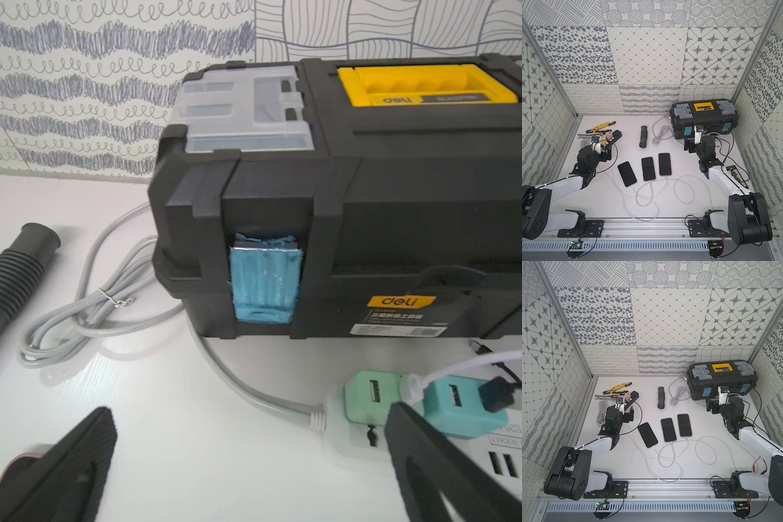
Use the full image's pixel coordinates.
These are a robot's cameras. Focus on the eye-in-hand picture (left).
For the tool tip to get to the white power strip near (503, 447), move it 19.3 centimeters right, 13.2 centimeters down and 7.7 centimeters forward.
